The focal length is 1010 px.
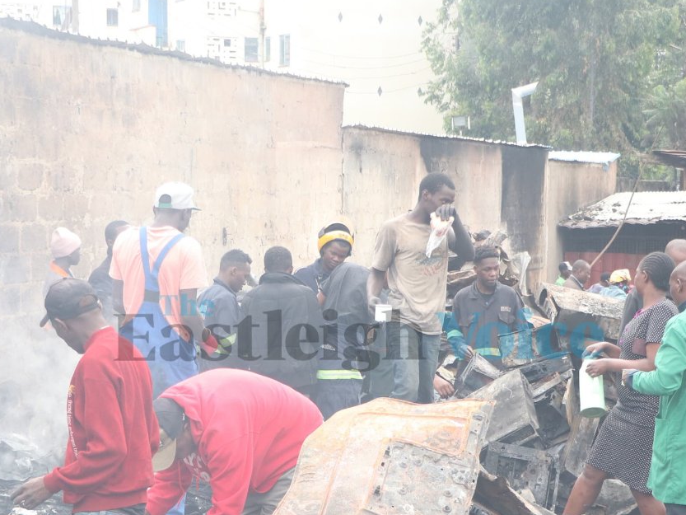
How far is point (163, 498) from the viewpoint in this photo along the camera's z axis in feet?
14.8

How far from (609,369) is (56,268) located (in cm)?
454

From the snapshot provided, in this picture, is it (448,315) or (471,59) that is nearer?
(448,315)

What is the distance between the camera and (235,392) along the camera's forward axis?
15.0ft

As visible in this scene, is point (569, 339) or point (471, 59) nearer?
point (569, 339)

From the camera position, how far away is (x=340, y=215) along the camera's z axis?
14.9 metres

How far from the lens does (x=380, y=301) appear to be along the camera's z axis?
7.47 m

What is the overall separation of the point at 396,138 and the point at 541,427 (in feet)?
27.5

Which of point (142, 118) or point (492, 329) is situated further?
point (142, 118)

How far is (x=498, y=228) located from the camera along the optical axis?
18.2 meters

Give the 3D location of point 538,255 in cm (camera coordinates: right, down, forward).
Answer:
(385, -5, 1976)

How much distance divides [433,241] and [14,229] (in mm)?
4336

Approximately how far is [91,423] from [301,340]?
9.11 ft

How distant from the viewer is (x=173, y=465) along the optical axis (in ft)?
15.0

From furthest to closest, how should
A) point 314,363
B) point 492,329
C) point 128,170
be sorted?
1. point 128,170
2. point 492,329
3. point 314,363

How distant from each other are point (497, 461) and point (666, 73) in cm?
2807

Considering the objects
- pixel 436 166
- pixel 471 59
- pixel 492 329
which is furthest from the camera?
pixel 471 59

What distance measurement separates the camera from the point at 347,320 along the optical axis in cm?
737

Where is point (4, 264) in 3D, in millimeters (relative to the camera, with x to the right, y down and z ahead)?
(-3130, 73, 9508)

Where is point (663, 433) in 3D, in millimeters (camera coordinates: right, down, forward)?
(1746, 957, 5348)

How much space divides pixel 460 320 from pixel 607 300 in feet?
6.11

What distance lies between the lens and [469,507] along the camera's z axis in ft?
14.8

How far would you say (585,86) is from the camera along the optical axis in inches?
1073
